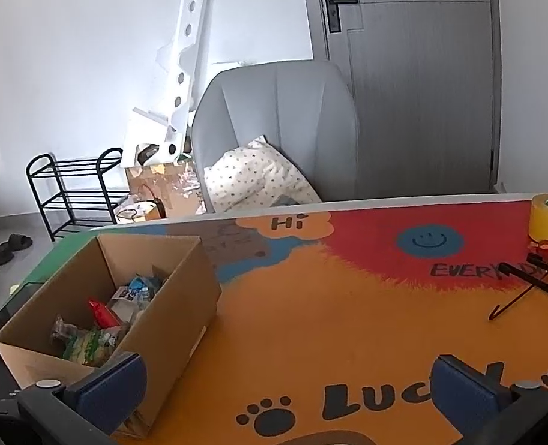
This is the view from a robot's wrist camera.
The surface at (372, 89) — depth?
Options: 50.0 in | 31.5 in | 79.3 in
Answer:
79.3 in
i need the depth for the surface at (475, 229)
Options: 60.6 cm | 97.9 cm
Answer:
60.6 cm
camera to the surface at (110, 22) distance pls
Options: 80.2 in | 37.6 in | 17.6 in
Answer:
80.2 in
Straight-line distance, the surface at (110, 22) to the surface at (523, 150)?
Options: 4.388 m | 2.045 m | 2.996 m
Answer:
2.045 m
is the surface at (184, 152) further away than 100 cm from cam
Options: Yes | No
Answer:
Yes
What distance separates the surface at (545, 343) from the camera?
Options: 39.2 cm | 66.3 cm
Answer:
39.2 cm
